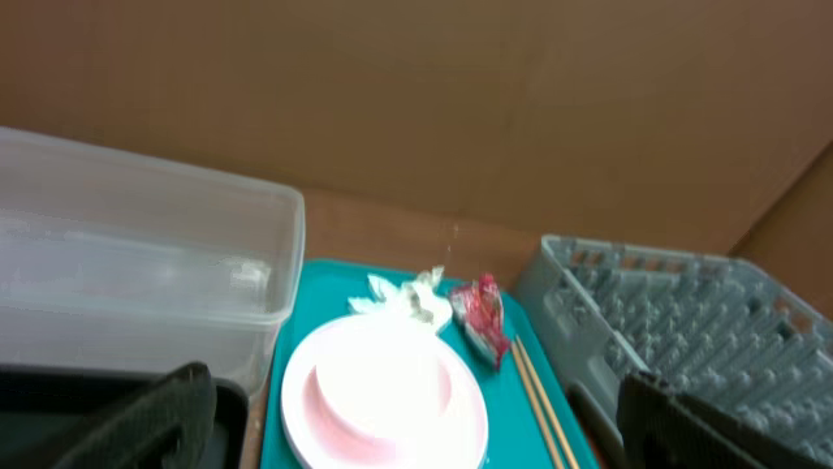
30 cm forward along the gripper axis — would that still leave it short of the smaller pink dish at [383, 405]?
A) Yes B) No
B) No
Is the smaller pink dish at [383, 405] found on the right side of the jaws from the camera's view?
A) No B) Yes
A) No
